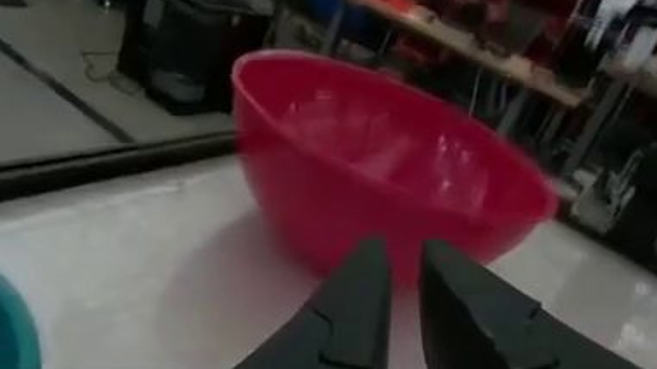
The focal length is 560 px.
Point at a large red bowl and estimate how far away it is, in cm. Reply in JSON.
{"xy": [456, 187], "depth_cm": 47.0}
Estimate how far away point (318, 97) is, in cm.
48.3
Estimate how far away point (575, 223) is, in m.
0.697
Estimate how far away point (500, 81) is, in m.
2.965
